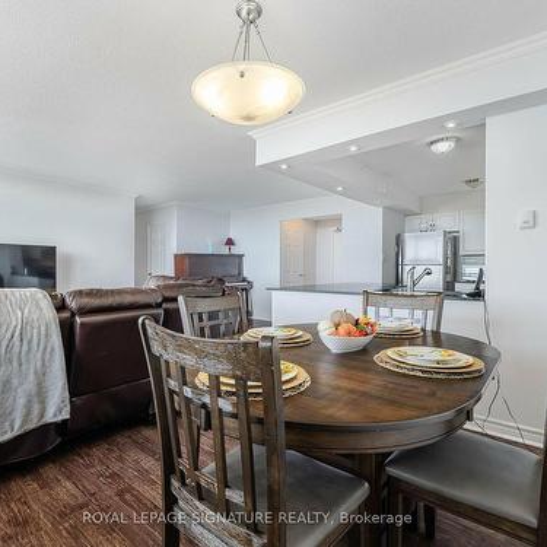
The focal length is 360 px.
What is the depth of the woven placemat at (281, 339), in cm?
167.7
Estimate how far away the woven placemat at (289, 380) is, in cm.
105.8
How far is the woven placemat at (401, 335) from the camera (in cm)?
183.0
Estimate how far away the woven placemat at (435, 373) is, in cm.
122.2
